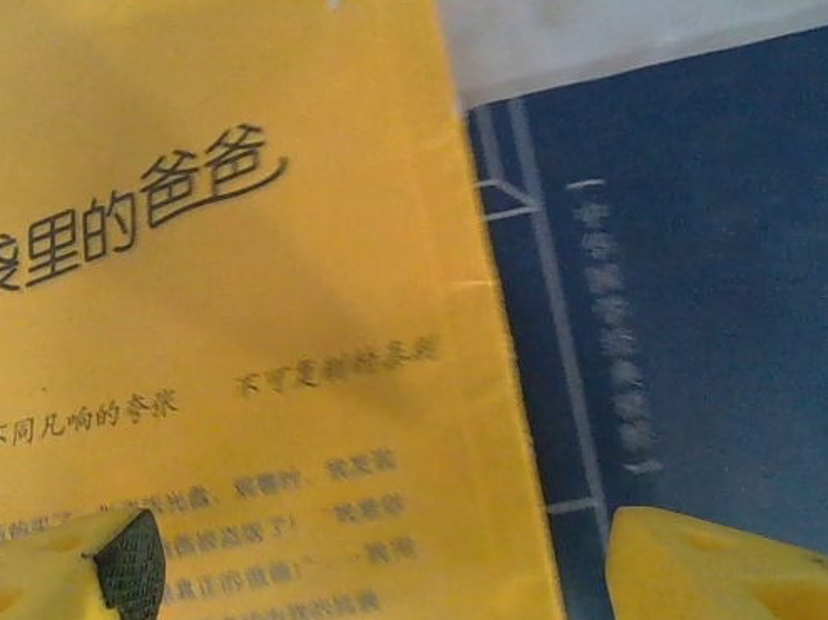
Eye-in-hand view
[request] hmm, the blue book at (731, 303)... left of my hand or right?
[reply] right
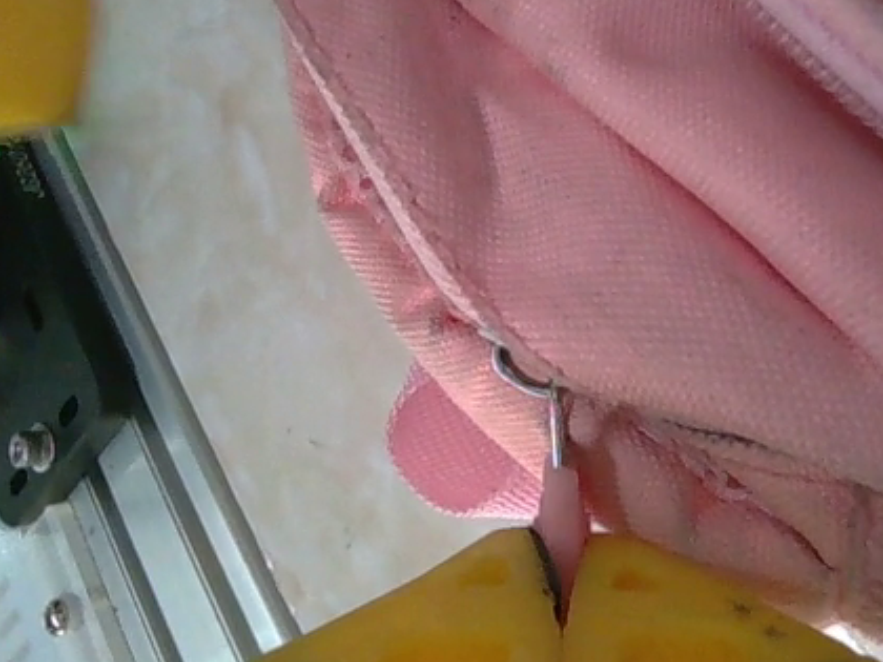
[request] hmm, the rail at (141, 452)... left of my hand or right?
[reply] left
